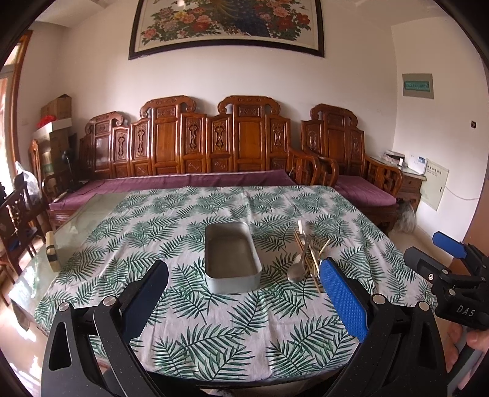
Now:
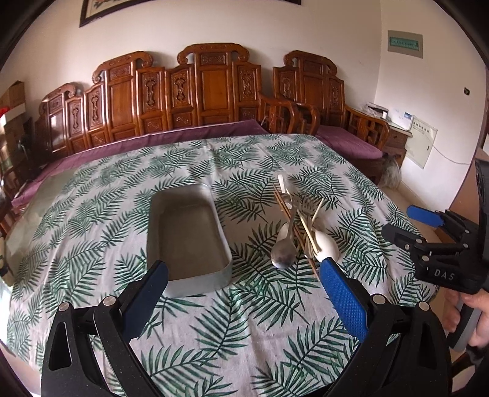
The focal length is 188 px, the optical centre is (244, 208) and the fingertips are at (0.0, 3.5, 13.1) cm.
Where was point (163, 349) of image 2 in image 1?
[205, 325]
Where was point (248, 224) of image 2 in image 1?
[273, 253]
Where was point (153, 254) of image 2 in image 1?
[206, 265]
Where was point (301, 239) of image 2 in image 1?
[309, 265]
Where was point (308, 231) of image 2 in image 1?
[315, 260]
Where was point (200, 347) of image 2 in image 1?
[233, 326]
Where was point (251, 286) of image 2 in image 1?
[271, 291]
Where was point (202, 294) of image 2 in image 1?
[238, 293]
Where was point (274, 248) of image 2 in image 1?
[290, 269]
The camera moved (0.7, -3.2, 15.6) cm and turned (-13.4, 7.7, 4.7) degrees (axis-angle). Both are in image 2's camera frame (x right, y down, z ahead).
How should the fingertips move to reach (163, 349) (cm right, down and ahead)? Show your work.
In image 1: (205, 325)
Lens distortion: too large to triangulate
Depth ≈ 18.3 cm
Right of the camera ≈ -10.9 cm
Down from the camera ≈ 19.1 cm
Offset = (right, down, depth) - fingertips = (-10.9, 19.1, 18.3) - (0.0, 3.5, 13.1) = (-10.9, 15.6, 5.2) cm
Between the fingers? no
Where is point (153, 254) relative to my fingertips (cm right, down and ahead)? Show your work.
In image 1: (206, 265)
Lens distortion: too large to triangulate
Depth ≈ 26.9 cm
Right of the camera ≈ -14.5 cm
Down from the camera ≈ 7.5 cm
Offset = (right, down, depth) - fingertips = (-14.5, 7.5, 26.9) - (0.0, 3.5, 13.1) = (-14.5, 4.0, 13.8) cm
Between the fingers? no
